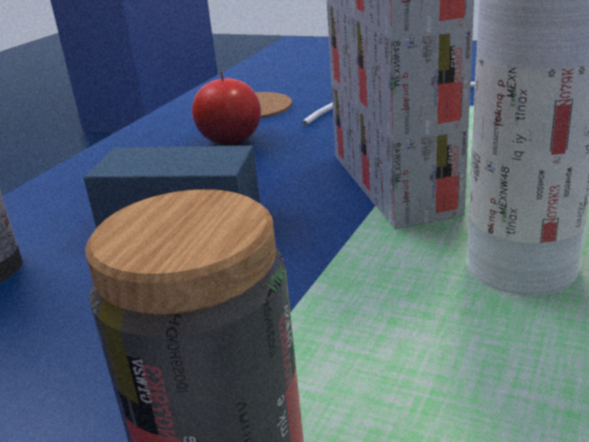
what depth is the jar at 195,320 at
0.21 m.

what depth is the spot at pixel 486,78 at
0.38 m.

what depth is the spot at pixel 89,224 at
0.57 m.

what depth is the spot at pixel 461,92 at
0.48 m.

